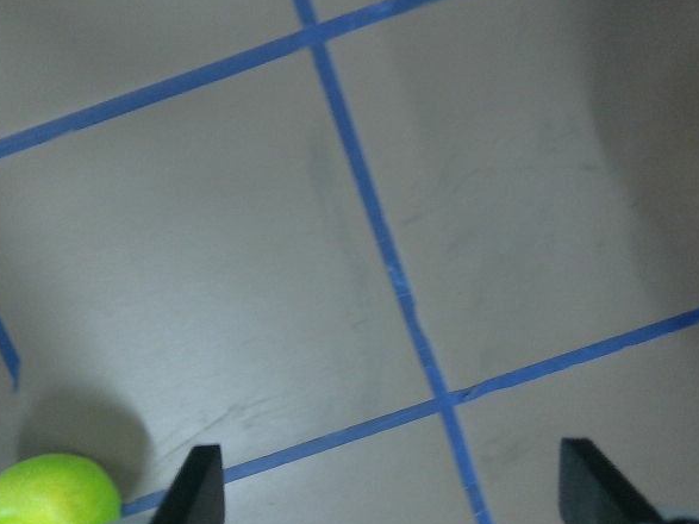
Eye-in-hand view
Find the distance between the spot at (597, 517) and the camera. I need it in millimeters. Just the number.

124

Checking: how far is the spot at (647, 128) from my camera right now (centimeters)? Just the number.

32.4

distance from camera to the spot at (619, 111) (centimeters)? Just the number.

32.1

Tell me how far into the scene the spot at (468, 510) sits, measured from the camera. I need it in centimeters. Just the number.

36.9

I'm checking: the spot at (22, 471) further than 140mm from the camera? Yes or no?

Yes.

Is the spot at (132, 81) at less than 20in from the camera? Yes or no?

Yes.

